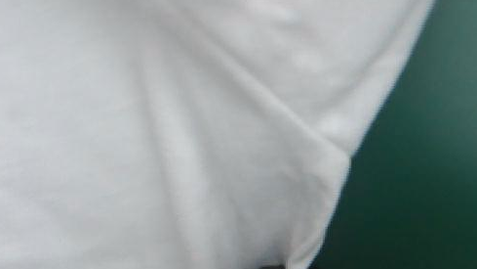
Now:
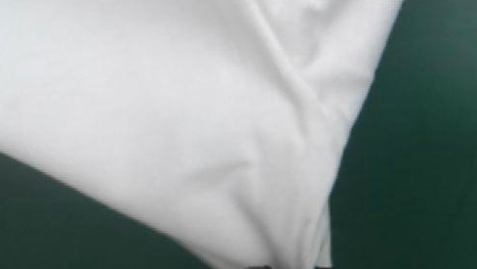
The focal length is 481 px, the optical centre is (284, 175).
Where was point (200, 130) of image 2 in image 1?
out of view
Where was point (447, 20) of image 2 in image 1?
out of view
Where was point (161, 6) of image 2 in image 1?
out of view
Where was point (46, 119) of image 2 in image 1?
out of view
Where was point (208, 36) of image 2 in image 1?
out of view
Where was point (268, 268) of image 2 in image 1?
on the gripper
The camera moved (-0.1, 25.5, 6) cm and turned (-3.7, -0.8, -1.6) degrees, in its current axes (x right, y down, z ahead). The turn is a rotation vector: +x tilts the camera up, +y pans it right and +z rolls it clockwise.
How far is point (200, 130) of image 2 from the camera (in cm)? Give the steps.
Match in image 1: out of view, so can't triangulate
Estimated depth: about 16.0 cm
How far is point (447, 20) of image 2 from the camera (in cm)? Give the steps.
Match in image 1: out of view, so can't triangulate
Estimated depth: about 13.6 cm
